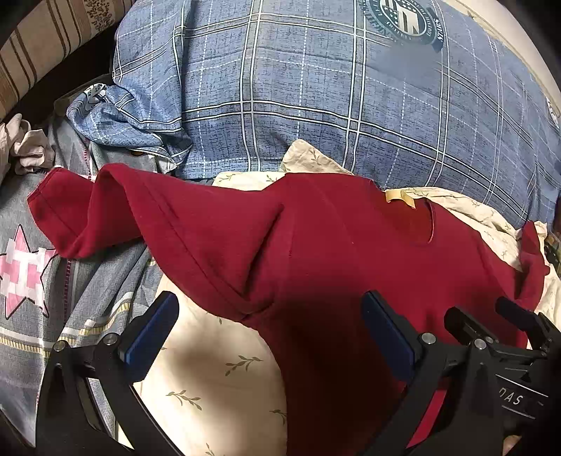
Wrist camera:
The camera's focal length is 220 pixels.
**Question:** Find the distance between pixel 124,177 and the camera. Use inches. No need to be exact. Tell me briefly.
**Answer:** From where the picture was taken, pixel 124,177 is about 5 inches away.

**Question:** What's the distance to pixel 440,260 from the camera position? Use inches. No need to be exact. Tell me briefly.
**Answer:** The depth of pixel 440,260 is 7 inches.

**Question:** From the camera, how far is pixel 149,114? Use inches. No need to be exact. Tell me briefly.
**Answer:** Looking through the camera, pixel 149,114 is about 10 inches away.

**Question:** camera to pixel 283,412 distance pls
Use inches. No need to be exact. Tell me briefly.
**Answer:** In camera coordinates, pixel 283,412 has a depth of 4 inches.

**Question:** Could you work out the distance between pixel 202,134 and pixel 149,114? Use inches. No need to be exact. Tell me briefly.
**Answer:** Taking depth into account, pixel 202,134 and pixel 149,114 are 4 inches apart.

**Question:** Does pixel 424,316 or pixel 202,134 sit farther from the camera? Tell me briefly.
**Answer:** Of pixel 424,316 and pixel 202,134, the camera is farther from pixel 202,134.

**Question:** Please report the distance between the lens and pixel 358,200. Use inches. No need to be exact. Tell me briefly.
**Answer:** In camera coordinates, pixel 358,200 has a depth of 9 inches.

